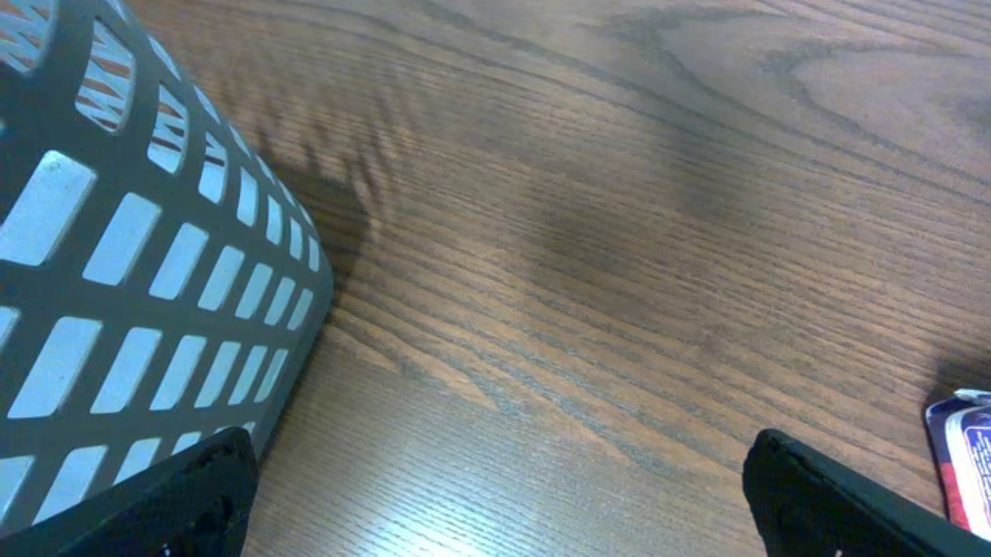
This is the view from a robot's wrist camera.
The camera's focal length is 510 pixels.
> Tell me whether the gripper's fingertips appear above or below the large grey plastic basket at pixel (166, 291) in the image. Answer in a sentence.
The gripper's fingertips appear below the large grey plastic basket at pixel (166, 291) in the image.
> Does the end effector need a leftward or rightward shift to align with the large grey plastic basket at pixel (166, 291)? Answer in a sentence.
With the gripper as reference, the large grey plastic basket at pixel (166, 291) sits to the left.
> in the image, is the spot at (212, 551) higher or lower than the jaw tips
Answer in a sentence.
The spot at (212, 551) is lower in the image.
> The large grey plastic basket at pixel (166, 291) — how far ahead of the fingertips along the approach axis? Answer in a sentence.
The gripper's remaining advance to be level with the large grey plastic basket at pixel (166, 291) is 0.06 m.
